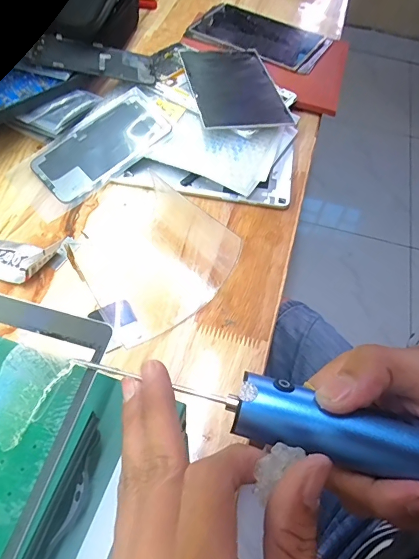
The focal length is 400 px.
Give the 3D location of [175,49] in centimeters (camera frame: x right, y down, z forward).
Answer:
(-4.8, -31.7, 55.6)

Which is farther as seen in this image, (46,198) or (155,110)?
(155,110)

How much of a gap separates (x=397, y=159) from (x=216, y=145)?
4.095ft

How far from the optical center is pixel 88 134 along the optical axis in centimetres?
46.2

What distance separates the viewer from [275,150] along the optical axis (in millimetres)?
475

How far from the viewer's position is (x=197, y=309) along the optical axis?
0.378 m

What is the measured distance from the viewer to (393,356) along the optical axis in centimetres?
18.1

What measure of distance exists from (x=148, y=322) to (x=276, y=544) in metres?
0.244

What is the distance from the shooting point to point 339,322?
124.8 cm

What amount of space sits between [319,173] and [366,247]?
1.248 feet

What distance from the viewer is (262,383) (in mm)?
195

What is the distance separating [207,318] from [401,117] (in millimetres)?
1473

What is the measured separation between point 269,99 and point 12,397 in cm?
46.1

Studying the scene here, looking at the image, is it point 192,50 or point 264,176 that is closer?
point 264,176

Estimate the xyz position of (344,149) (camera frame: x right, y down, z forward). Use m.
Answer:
(0.470, -0.453, 1.402)

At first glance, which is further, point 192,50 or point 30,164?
point 192,50

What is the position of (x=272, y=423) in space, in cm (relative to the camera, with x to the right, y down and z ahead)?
(2.9, 6.6, 18.5)

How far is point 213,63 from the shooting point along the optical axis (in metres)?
0.551

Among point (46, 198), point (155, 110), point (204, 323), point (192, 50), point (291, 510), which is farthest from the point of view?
point (192, 50)

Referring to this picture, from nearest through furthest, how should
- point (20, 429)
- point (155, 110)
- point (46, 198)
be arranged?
point (20, 429), point (46, 198), point (155, 110)

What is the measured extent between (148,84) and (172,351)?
1.117ft

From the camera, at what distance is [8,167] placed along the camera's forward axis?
1.498 feet

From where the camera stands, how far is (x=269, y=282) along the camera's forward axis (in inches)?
15.80
